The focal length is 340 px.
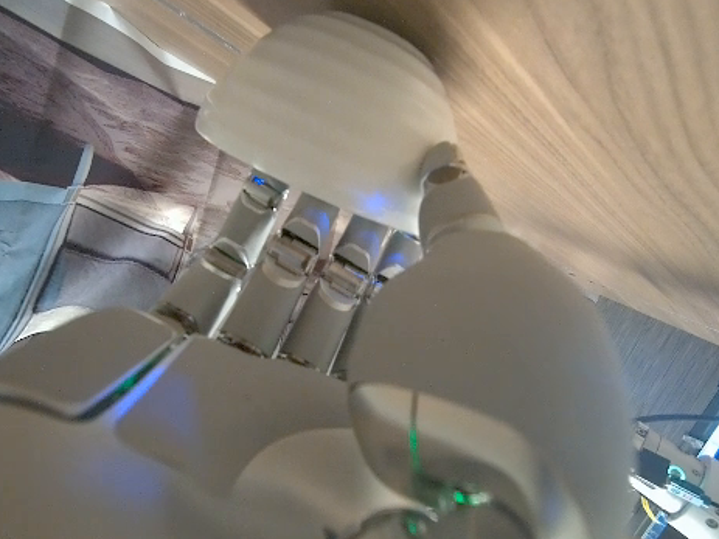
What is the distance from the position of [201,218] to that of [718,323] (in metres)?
0.764

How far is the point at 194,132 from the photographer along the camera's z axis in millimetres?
537

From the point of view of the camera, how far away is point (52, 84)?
375mm

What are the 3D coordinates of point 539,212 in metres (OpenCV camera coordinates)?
(0.182, -0.053, 0.359)

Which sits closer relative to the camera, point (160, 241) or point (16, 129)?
point (16, 129)

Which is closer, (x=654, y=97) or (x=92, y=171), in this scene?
(x=654, y=97)

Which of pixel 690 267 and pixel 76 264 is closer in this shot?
pixel 690 267

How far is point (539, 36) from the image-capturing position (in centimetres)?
12.1

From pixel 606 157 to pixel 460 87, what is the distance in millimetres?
81

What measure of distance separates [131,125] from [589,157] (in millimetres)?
527

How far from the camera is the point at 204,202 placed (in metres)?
0.573

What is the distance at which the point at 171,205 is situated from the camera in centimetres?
53.3

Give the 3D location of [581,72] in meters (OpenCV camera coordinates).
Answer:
(0.079, -0.065, 0.129)

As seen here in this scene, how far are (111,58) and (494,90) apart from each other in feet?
1.508

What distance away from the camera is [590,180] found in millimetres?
219

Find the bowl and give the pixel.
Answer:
[326,95]

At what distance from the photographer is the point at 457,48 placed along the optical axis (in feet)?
0.494

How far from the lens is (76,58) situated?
381mm
